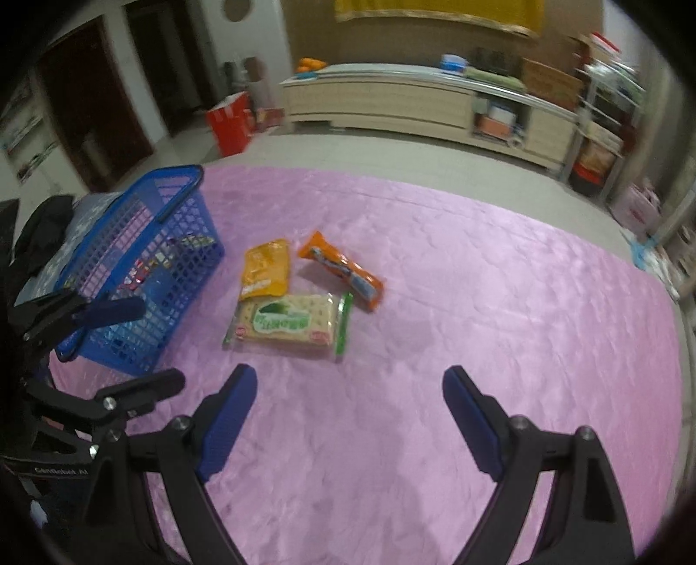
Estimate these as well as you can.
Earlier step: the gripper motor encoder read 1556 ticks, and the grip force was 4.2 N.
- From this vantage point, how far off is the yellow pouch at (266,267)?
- Roughly 30.7 cm.
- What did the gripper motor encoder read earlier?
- 1556 ticks
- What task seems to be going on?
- Moving packaged snacks into or out of a basket
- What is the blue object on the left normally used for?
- It is a basket used for holding and carrying things.
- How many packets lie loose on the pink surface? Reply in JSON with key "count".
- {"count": 3}
